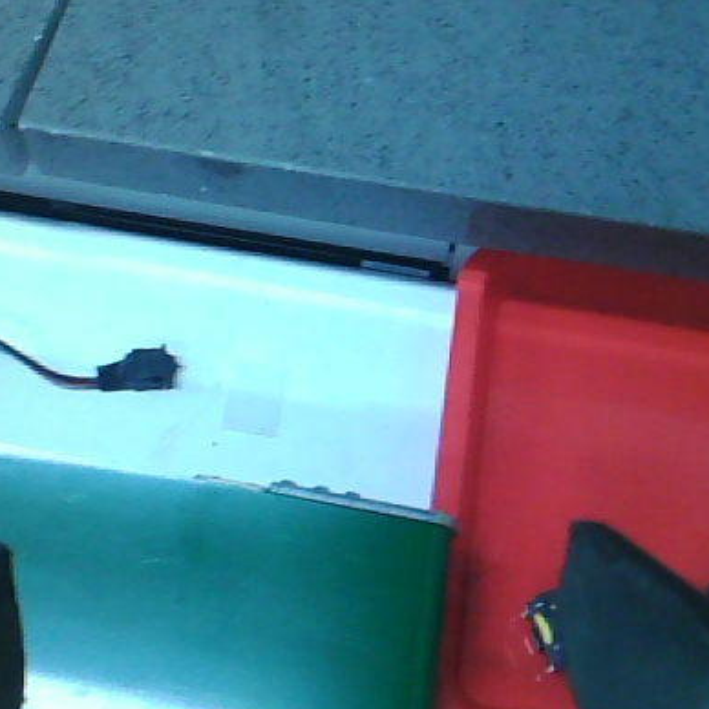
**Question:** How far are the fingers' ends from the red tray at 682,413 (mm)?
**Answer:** Straight-line range from the fingertips to the red tray: 400 mm.

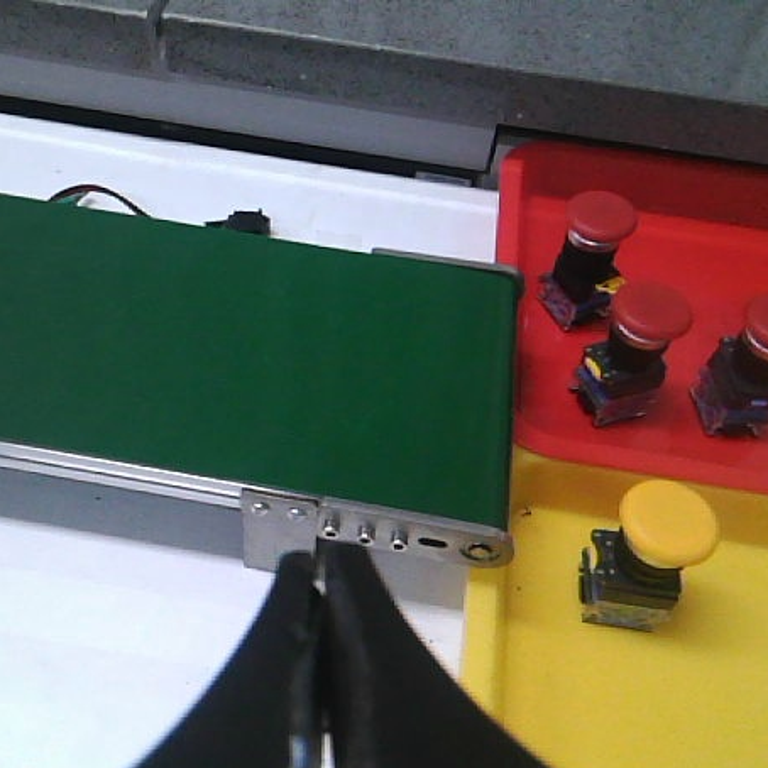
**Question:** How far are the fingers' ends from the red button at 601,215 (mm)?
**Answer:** Straight-line range from the fingertips to the red button at 601,215: 380 mm.

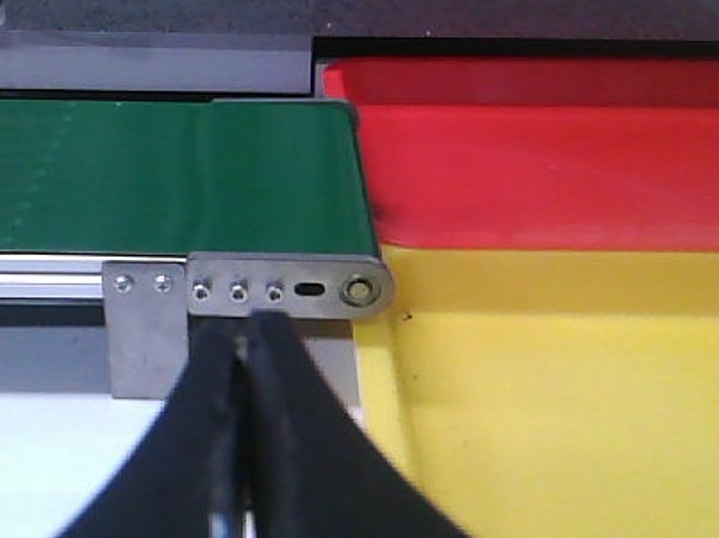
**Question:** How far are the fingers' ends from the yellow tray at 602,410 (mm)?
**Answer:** Straight-line range from the fingertips to the yellow tray: 292 mm.

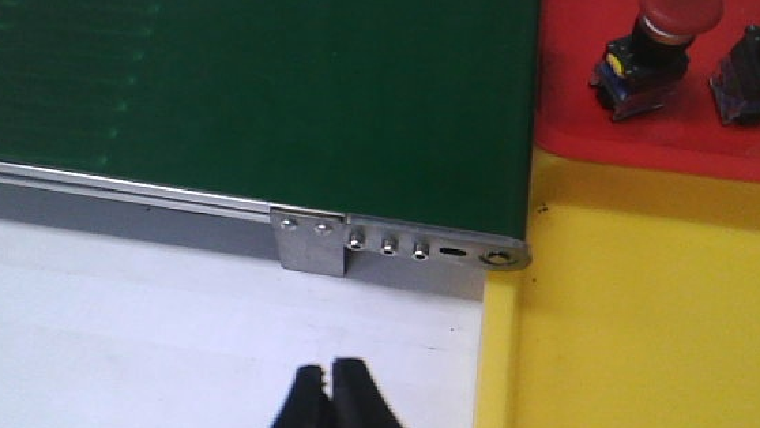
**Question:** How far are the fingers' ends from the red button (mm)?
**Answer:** Straight-line range from the fingertips to the red button: 289 mm.

